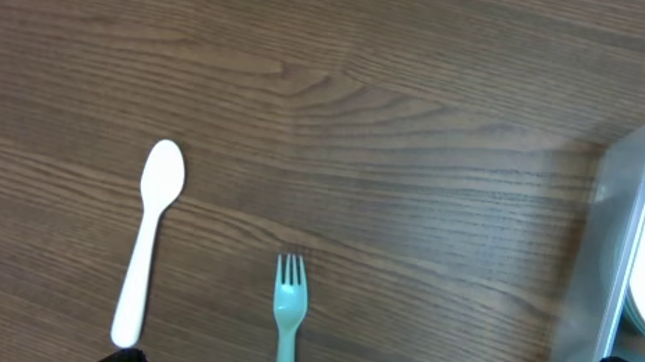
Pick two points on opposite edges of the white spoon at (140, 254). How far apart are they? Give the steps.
True size: about 15.7 cm
Endpoints: (115, 342), (173, 142)
Apparent size = sqrt((173 - 115)^2 + (342 - 142)^2) = 208 px
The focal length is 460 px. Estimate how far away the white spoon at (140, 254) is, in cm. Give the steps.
Distance = focal length * true size / apparent size = 460 * 15.7 / 208 = 34.7 cm
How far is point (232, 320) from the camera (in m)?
0.344
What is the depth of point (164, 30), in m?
0.364
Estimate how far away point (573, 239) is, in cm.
34.0
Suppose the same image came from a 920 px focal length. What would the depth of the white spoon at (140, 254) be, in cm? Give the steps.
Distance = focal length * true size / apparent size = 920 * 15.7 / 208 = 69.4 cm
